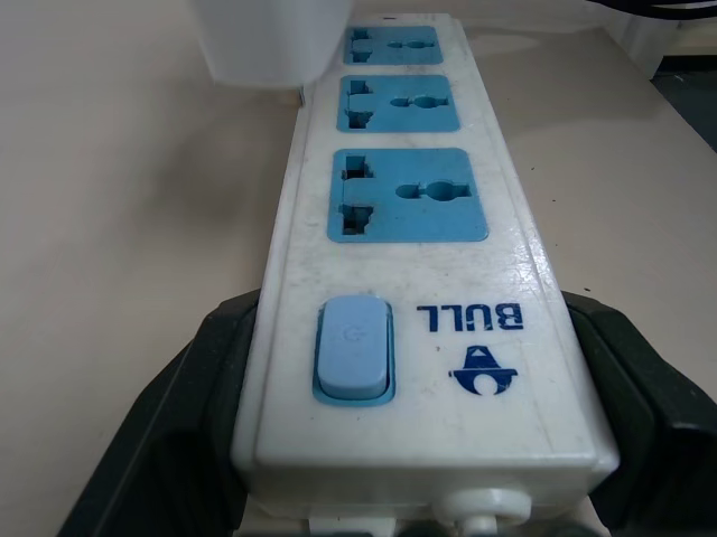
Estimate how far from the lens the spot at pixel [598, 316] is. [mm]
77 millimetres.
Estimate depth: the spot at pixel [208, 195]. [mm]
145 millimetres.
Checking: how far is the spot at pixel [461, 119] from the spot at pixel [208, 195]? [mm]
83 millimetres.
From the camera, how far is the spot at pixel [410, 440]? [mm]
63 millimetres.
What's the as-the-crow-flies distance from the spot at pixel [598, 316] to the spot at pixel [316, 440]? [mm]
53 millimetres.
